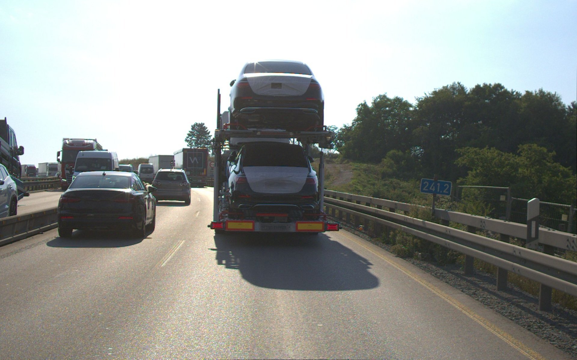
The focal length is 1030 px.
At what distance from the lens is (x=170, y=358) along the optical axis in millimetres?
8264

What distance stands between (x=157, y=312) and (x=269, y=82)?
30.7ft

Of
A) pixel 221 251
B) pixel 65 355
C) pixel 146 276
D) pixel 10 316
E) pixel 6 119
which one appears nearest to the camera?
pixel 65 355

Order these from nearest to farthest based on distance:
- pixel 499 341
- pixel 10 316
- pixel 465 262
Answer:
pixel 499 341, pixel 10 316, pixel 465 262

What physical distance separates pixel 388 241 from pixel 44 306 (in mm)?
12320

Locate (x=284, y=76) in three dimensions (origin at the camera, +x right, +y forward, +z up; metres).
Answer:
(-0.05, 19.63, 1.90)

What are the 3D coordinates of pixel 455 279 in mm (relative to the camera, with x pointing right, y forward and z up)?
(2408, 14686, -1458)

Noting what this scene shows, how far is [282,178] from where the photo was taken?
1963 centimetres

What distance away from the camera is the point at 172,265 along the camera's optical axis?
53.0 ft

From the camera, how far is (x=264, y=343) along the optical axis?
29.7 ft

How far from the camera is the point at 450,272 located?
51.8ft

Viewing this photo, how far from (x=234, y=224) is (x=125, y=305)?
27.5 feet

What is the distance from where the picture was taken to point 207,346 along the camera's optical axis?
8.77 m

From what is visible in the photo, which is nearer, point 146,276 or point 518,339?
point 518,339

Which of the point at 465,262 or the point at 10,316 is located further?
the point at 465,262

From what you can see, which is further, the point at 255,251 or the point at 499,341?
the point at 255,251

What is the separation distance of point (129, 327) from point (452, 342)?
307 centimetres

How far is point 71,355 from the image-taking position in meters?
8.32

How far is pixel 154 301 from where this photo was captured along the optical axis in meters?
11.8

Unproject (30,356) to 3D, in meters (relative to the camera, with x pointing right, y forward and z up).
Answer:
(-2.06, 8.26, -1.44)

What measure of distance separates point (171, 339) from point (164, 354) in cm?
80

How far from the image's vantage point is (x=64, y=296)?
12.1 metres

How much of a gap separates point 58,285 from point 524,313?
586 cm
